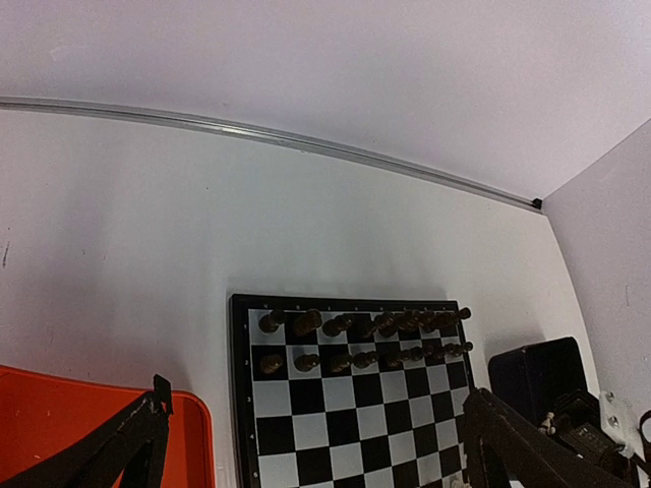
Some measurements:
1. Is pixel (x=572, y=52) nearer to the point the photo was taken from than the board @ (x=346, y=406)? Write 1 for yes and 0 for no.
0
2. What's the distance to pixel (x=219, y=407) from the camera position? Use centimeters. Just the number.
26.1
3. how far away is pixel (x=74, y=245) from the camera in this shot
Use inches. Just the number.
10.6
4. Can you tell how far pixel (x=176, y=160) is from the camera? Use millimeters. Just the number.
360
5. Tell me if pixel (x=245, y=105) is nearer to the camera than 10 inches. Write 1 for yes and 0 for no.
0
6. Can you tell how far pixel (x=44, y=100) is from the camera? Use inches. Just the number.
13.0
